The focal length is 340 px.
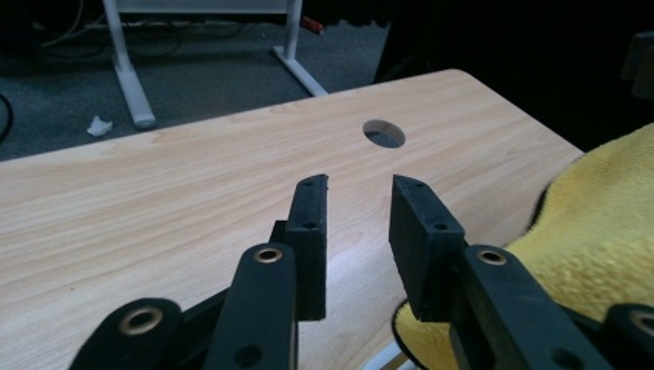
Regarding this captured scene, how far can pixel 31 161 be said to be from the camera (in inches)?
9.91

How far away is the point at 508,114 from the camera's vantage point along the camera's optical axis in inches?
18.36

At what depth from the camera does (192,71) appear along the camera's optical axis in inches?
57.93

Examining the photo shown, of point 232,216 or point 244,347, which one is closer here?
point 244,347

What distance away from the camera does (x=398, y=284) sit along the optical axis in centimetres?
24.8

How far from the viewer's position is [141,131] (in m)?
1.16

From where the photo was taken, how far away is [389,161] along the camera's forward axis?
1.123 feet

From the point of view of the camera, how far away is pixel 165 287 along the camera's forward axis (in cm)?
21.1

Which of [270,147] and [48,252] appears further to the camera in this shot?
[270,147]

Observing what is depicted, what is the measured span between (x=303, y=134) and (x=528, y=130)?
316 millimetres

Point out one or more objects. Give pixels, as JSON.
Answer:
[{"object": "cloth", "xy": [610, 232]}]

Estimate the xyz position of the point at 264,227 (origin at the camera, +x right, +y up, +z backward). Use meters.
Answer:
(-0.047, -0.033, -0.257)

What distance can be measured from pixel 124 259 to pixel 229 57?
5.193 feet

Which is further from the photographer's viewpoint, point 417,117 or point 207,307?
point 417,117

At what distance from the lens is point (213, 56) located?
5.222 feet

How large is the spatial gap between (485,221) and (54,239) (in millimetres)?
340

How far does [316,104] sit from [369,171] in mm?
113

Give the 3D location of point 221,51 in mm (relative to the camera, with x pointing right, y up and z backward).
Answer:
(-513, 654, -1636)
